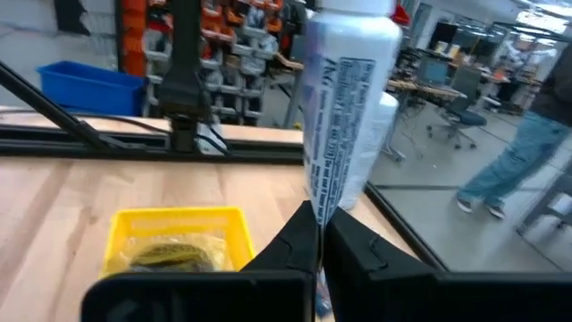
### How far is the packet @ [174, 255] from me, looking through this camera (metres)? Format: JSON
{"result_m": 0.31}

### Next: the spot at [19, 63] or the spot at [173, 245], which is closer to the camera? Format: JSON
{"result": "spot at [173, 245]"}

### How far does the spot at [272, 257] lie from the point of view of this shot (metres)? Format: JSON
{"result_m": 0.06}

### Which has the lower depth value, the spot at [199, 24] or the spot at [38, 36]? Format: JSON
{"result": "spot at [199, 24]"}

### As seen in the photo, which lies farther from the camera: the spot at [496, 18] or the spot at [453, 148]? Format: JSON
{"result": "spot at [496, 18]"}

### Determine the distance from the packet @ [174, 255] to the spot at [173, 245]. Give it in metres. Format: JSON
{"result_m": 0.04}

